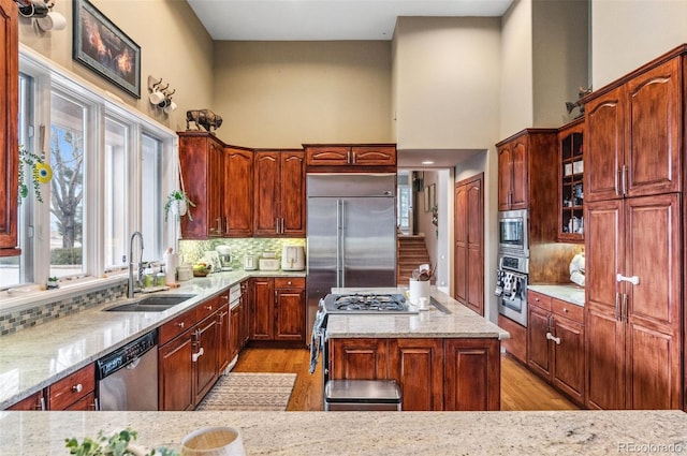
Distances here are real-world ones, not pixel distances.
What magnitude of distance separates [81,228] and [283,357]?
2.60 meters

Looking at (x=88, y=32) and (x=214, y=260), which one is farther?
(x=214, y=260)

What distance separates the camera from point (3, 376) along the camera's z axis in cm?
147

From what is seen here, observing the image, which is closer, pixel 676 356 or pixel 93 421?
pixel 93 421

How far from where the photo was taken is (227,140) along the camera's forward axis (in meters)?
5.53

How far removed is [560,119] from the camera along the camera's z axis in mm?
4062

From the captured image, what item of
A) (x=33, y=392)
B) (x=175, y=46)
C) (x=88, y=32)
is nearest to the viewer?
(x=33, y=392)

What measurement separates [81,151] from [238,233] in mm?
2300

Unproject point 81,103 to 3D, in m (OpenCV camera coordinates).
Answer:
(-1.93, -0.92, 2.84)

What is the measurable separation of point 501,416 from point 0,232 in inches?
73.3

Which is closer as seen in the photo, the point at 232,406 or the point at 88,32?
the point at 88,32

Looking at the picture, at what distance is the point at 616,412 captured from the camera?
3.62 feet

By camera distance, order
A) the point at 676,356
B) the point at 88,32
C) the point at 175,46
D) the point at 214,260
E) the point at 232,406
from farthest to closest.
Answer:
the point at 214,260 > the point at 175,46 > the point at 232,406 > the point at 88,32 > the point at 676,356

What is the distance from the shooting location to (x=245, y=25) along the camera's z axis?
5062 millimetres

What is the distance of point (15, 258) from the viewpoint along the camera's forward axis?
2270 mm

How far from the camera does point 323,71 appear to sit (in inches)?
217

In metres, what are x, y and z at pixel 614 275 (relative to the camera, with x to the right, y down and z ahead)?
(1.82, 0.32, 2.59)

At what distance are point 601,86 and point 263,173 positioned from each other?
3784 mm

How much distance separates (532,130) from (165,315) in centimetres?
374

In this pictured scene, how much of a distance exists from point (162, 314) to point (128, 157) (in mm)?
1789

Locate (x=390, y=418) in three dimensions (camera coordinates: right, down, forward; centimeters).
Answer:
(13, 53, 106)

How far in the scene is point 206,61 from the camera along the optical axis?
5.19 m

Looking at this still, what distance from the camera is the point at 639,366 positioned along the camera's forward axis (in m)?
2.38
